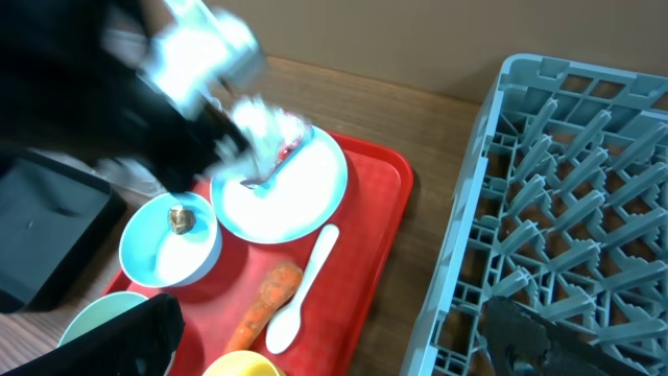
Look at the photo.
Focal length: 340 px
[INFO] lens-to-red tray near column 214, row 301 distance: 15.7 in
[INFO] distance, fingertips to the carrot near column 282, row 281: 11.1 in
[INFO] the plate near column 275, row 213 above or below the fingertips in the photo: above
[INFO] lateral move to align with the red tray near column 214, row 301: left: 5.5 in
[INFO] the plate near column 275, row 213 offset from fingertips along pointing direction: 12.4 in
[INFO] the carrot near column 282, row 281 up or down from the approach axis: down
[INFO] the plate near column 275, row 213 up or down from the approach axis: down
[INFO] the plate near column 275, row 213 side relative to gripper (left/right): left
